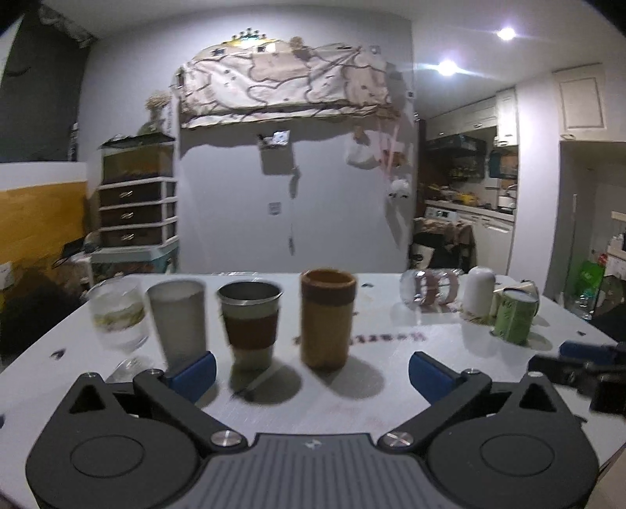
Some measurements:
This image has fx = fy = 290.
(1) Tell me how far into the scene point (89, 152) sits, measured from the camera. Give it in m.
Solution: The camera is separated from point (89, 152) by 1.031 m.
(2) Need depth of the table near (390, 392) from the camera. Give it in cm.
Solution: From the viewpoint of this photo, the table near (390, 392) is 31.9 cm away.
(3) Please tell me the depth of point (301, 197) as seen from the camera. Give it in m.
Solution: Point (301, 197) appears at a camera distance of 1.245 m.
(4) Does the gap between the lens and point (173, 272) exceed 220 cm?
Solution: no
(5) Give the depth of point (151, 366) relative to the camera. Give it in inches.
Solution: Point (151, 366) has a depth from the camera of 13.2 in.
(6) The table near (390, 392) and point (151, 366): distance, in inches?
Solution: Measured in 3D, the distance from the table near (390, 392) to point (151, 366) is 12.1 in.
